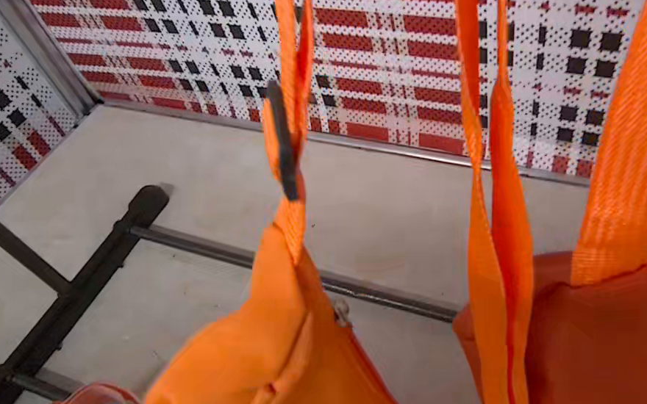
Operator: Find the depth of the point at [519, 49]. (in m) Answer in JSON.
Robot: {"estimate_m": 0.521}
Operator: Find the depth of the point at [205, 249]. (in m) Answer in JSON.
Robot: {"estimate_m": 0.640}
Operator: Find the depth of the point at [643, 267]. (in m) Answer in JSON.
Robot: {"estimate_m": 0.159}
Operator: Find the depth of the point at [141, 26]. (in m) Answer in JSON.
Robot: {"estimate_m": 0.766}
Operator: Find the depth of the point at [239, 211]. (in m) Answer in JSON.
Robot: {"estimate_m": 0.680}
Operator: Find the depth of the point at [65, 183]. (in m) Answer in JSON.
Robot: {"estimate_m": 0.797}
